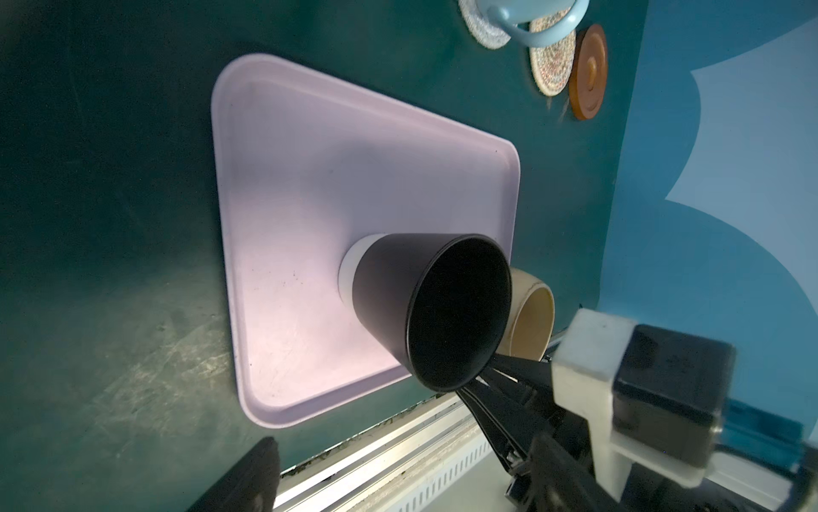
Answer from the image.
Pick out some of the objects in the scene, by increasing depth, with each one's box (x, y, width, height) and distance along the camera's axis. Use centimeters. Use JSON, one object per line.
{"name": "pink tray", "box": [211, 55, 308, 373], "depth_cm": 19.2}
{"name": "woven round coaster", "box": [458, 0, 52, 49], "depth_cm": 27.3}
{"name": "woven round coaster", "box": [529, 10, 47, 86], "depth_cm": 34.9}
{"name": "brown round coaster", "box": [569, 24, 39, 96], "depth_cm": 41.1}

